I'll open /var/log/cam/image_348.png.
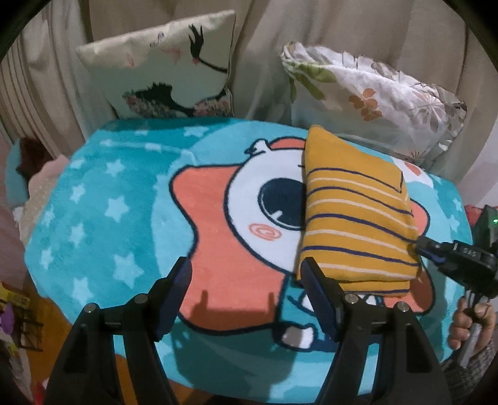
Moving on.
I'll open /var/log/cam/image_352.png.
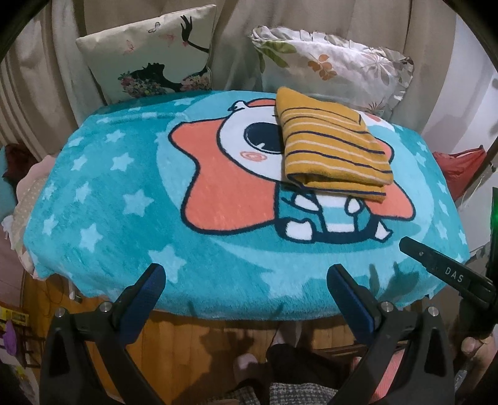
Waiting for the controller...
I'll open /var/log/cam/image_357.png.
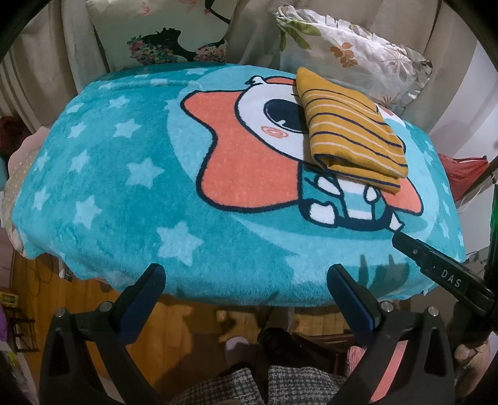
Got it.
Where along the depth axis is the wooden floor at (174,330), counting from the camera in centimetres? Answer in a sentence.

From where the picture was taken, the wooden floor at (174,330) is about 74.6 cm away.

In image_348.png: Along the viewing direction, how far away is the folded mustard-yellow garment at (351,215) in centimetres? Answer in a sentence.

From where the picture was taken, the folded mustard-yellow garment at (351,215) is about 21.7 cm away.

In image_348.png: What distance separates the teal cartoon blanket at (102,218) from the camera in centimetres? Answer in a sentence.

The range from the camera to the teal cartoon blanket at (102,218) is 27.4 cm.

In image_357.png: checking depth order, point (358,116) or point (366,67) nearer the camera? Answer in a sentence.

Depth-wise, of point (358,116) and point (366,67), the nearer is point (358,116).

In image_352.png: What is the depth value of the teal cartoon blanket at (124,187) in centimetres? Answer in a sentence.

The teal cartoon blanket at (124,187) lies at roughly 28.5 cm from the camera.

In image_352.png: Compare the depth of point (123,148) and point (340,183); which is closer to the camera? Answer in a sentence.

Comparing point (123,148) with point (340,183), the nearer to the camera is point (340,183).

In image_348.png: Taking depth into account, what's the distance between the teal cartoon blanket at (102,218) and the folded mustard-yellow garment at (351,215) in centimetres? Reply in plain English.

Straight-line distance, the teal cartoon blanket at (102,218) to the folded mustard-yellow garment at (351,215): 39.7 cm.

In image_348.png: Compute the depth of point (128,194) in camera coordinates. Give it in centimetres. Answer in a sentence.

Relative to the camera, point (128,194) sits at a depth of 30.0 cm.

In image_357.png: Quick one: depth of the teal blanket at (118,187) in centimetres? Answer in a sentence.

The teal blanket at (118,187) has a depth from the camera of 22.3 cm.

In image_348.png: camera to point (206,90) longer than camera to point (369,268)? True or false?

true

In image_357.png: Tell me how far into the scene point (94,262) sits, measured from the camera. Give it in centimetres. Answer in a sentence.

From the lens, point (94,262) is about 18.9 cm away.

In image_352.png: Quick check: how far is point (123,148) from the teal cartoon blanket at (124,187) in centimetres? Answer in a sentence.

Going straight from point (123,148) to the teal cartoon blanket at (124,187) covers 11.9 cm.

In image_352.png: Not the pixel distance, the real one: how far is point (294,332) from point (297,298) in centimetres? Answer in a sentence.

Going straight from point (294,332) to point (297,298) covers 76.3 cm.

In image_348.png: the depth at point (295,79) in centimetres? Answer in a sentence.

From the lens, point (295,79) is about 31.1 cm away.

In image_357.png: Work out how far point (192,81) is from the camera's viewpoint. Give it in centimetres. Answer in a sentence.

From the lens, point (192,81) is about 32.6 cm away.

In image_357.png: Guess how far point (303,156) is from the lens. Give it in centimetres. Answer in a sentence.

In camera coordinates, point (303,156) has a depth of 28.0 cm.

